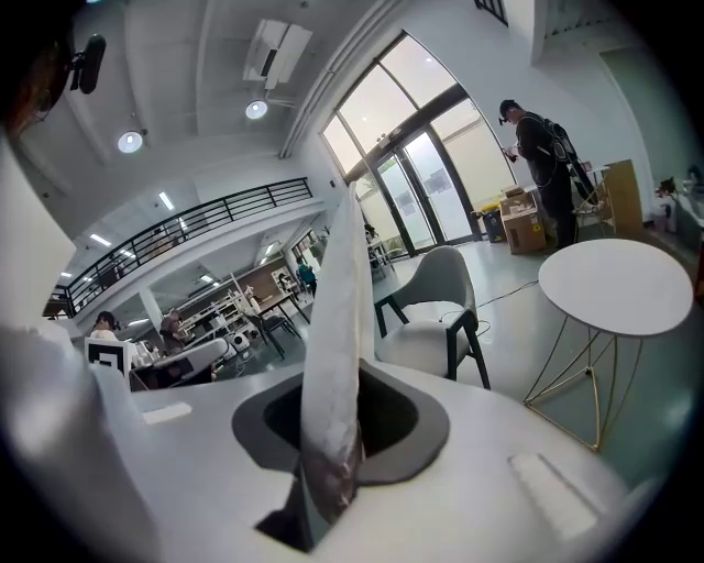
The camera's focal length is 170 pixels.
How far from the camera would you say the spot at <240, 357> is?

288.7 cm

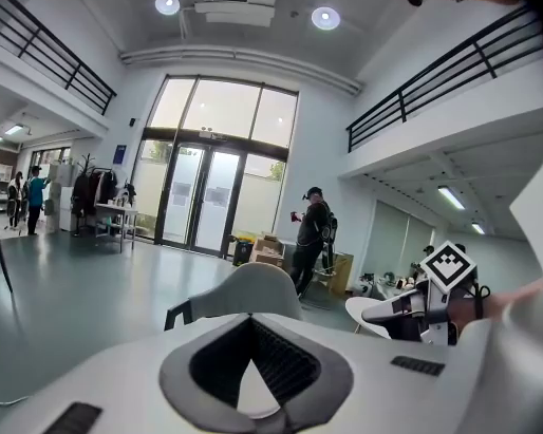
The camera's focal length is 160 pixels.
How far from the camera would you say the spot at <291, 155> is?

335.2 cm

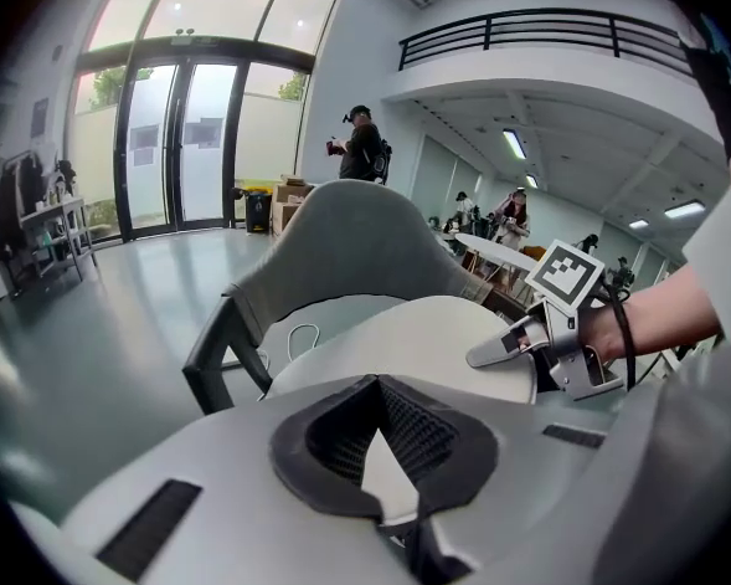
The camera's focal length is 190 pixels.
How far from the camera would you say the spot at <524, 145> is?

243.0 cm

